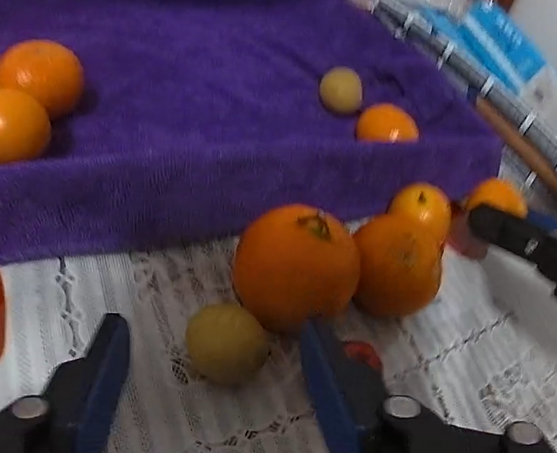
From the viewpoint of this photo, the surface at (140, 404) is 0.116 m away.
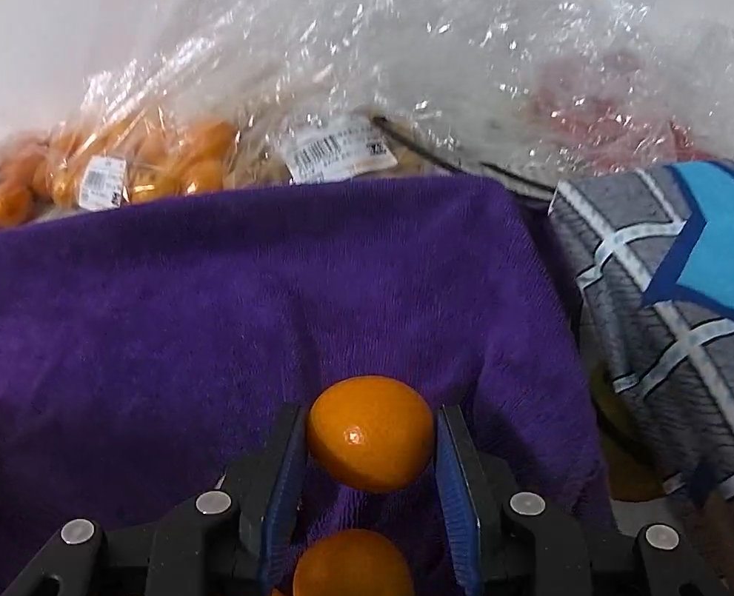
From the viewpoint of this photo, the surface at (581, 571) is 0.057 m away.
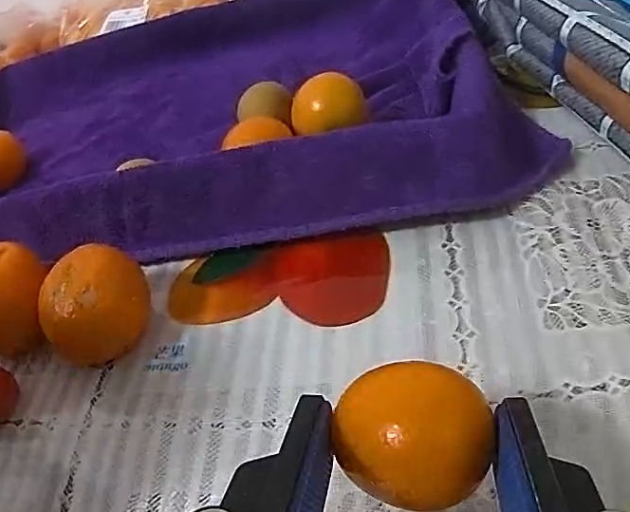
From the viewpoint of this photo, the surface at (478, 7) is 0.307 m away.
